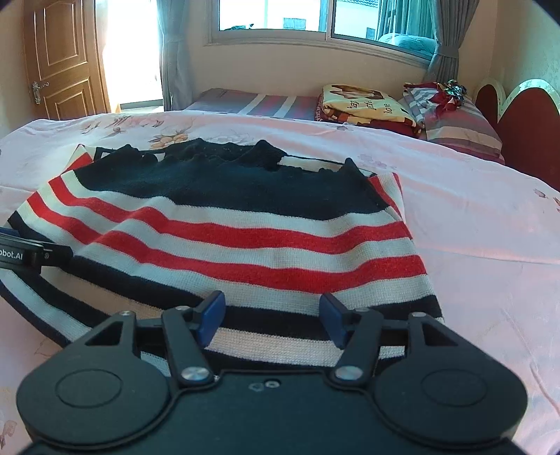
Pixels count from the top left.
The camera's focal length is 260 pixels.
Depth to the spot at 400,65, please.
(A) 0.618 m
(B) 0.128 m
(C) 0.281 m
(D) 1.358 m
D
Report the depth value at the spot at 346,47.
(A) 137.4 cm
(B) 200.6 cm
A
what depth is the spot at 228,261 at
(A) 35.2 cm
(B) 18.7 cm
B
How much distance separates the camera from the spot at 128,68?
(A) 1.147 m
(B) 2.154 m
B
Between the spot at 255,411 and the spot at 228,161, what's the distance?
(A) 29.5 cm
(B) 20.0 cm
A
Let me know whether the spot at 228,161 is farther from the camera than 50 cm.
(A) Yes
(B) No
B
